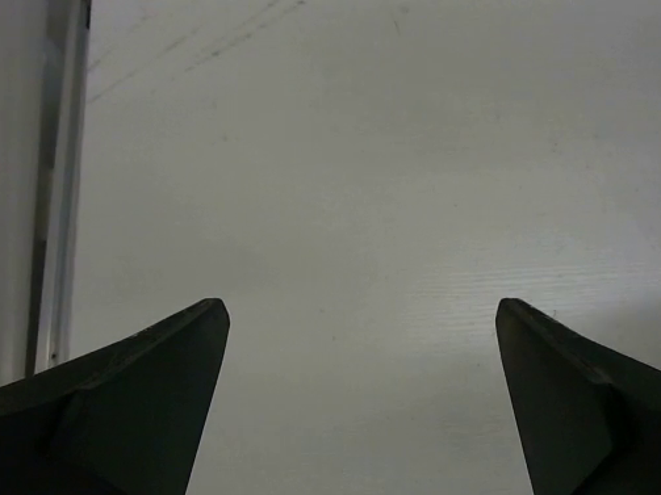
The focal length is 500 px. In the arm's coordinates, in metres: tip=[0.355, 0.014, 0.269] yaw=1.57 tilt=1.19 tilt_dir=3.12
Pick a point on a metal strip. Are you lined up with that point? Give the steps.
Metal strip: pixel (54, 194)
Spot straight below the gripper: (350, 371)
Gap right in the image: about -0.265 m
Gap up in the image: about 0.154 m
Image right, in the arm's axes = (cos(yaw), sin(yaw)) = (cos(1.57), sin(1.57)) = (0.001, 1.000)
Image up, in the arm's axes = (-sin(yaw), cos(yaw)) = (-1.000, 0.001)
Move = gap right * image right + gap up * image up = -0.265 * (0.001, 1.000) + 0.154 * (-1.000, 0.001) = (-0.154, -0.265) m
New position = tip + move = (0.355, 0.014) + (-0.154, -0.265) = (0.201, -0.251) m
Distance to move = sqrt((-0.154)^2 + (-0.265)^2) = 0.306 m
Lined up (within 0.02 m)? 0.306 >= 0.02, so no
